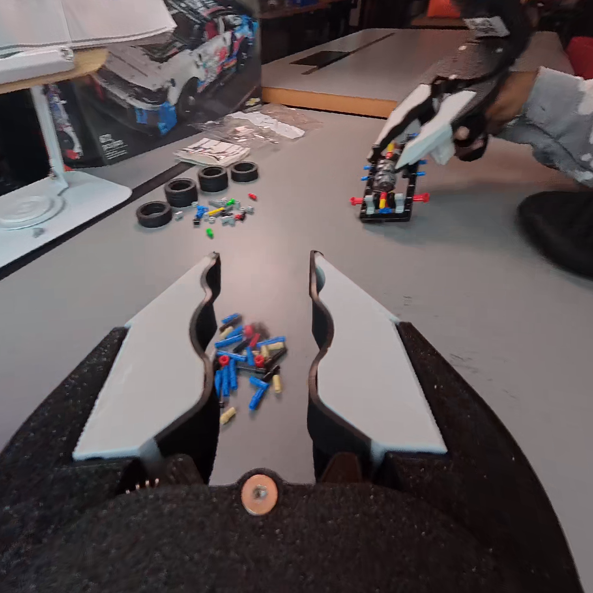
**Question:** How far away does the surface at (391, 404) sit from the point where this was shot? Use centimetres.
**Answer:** Around 7.3 centimetres

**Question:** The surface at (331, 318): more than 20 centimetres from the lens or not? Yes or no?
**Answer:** No

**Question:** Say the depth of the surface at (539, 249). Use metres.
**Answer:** Around 0.353 metres

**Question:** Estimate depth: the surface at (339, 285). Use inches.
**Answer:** Around 4.5 inches

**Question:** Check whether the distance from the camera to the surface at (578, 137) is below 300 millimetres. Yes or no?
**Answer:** No

